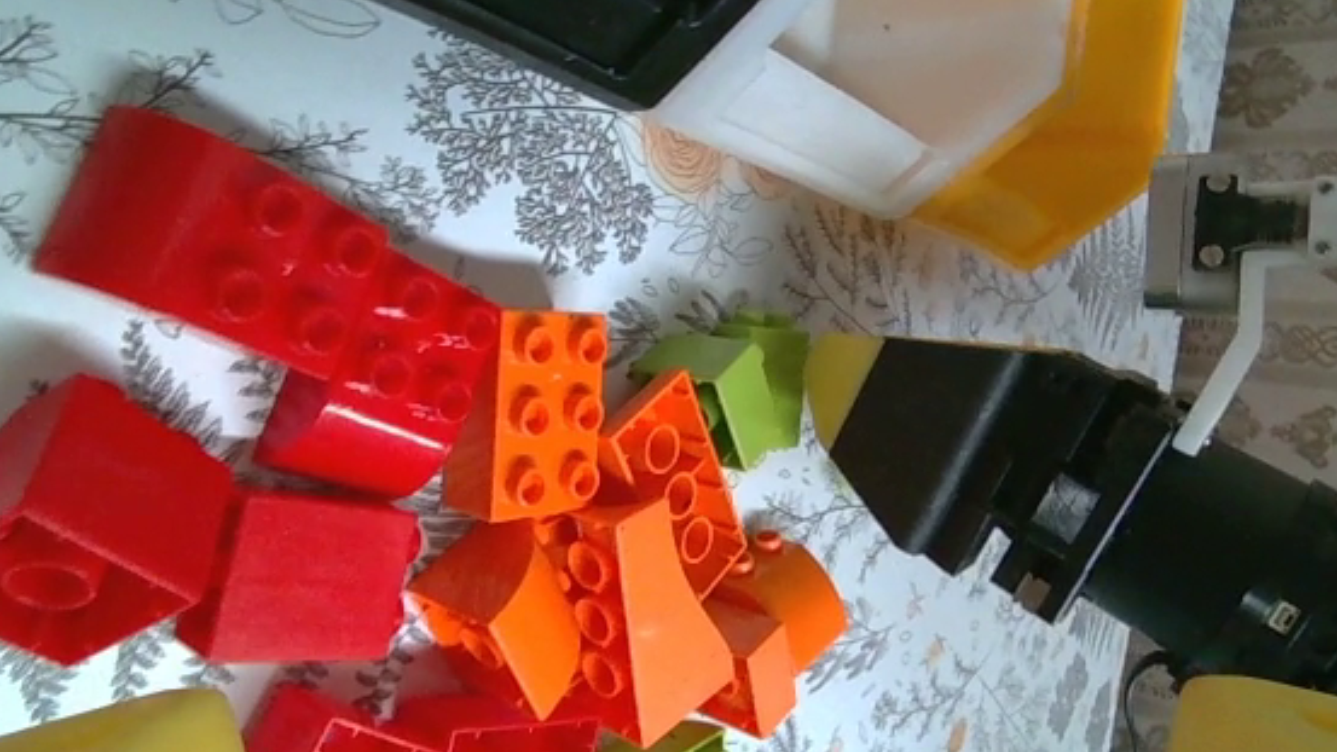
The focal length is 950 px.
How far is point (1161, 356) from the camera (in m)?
0.70
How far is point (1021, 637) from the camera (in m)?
0.54
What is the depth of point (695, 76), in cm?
21.4
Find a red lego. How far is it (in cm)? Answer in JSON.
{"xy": [68, 538], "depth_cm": 13.7}
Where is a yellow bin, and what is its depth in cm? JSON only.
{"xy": [1079, 160], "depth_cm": 37.7}
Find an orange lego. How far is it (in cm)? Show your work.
Location: (525, 450)
Edges: (519, 518), (533, 313)
Size in pixels = √((533 - 519)² + (518 - 313)²) = 205 px
Real size ≈ 4.7 cm
Distance = focal length · real size / size in pixels = 950 · 4.7 / 205 = 21.8 cm
